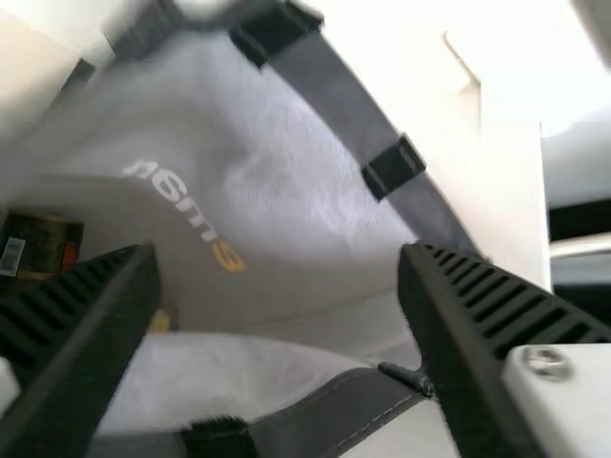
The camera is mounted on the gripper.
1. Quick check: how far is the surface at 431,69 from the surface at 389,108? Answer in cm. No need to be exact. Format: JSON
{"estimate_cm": 7}
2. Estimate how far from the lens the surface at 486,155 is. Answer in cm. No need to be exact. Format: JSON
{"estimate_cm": 36}
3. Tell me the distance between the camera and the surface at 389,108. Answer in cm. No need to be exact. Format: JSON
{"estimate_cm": 43}
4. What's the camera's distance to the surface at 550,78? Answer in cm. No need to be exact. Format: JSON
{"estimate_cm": 34}
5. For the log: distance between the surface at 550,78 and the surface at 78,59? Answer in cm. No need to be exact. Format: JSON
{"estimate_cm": 53}
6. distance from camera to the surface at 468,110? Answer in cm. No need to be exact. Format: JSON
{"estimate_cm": 38}
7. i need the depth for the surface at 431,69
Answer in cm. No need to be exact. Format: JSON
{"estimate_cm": 38}
